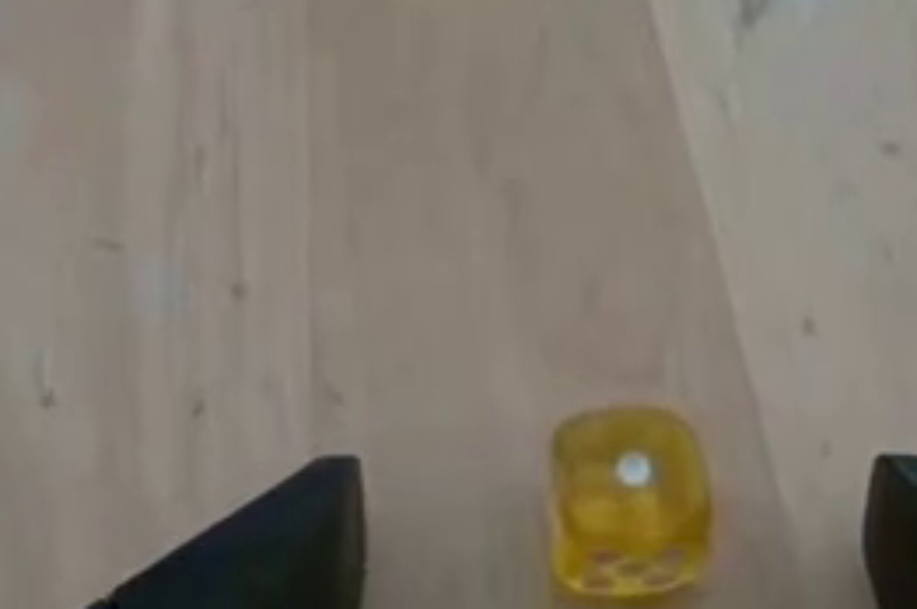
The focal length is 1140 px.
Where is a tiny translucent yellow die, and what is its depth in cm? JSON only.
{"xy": [631, 512], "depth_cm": 10.3}
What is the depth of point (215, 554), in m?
0.082
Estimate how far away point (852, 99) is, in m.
0.149
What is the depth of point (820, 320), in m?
0.129
